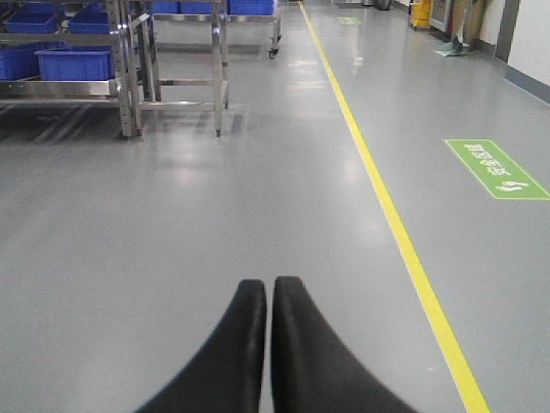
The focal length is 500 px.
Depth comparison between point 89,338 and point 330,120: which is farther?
Point 330,120.

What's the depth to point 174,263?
Approx. 1.78 metres.

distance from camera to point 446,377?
Approx. 1.33 metres.

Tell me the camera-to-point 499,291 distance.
Approx. 1.67 metres.

